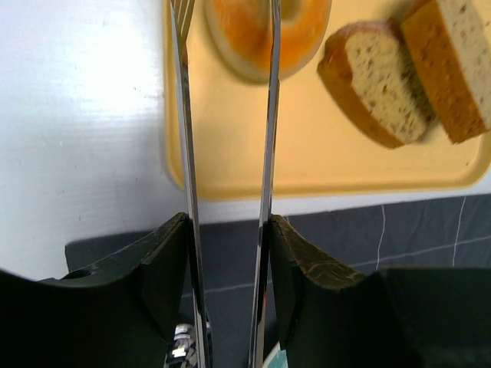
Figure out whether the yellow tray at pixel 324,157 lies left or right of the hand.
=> Right
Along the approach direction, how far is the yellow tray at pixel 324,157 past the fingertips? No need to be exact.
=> 10 centimetres
